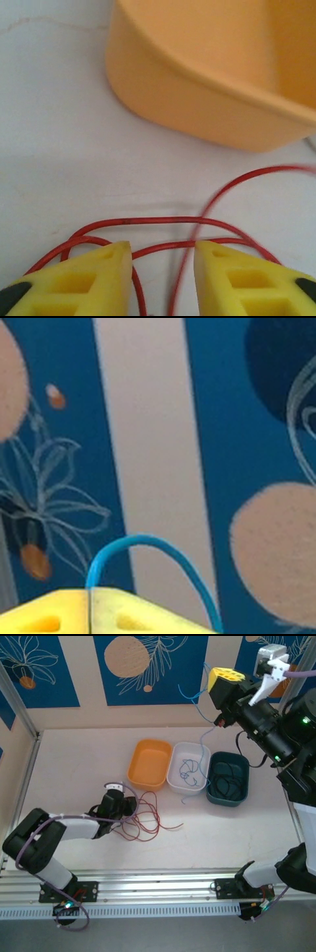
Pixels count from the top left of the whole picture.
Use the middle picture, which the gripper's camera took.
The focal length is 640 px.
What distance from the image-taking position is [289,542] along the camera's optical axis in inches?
28.28

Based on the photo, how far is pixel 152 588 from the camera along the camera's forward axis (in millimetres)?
870

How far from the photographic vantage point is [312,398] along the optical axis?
0.641 m

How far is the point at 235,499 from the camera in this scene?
29.01 inches

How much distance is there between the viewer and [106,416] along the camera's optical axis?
79.7 cm

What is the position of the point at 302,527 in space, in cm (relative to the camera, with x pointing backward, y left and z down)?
(-70.2, -14.8, 5.1)

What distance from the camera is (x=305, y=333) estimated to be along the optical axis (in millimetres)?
620

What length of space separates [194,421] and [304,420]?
127mm

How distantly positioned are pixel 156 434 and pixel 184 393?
6.9cm

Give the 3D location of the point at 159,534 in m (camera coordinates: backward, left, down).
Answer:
(-0.821, 0.001, 0.070)

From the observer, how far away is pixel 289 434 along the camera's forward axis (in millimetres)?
671

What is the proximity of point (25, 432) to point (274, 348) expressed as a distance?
1.308ft

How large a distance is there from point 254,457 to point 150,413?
0.135 metres

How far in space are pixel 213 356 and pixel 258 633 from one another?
330 millimetres

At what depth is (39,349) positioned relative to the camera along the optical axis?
2.686ft

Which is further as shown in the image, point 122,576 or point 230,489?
point 122,576

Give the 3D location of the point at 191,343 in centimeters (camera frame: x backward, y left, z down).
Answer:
(-69.1, -3.6, -14.4)

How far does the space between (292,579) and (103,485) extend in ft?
0.856

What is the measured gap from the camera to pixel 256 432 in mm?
690
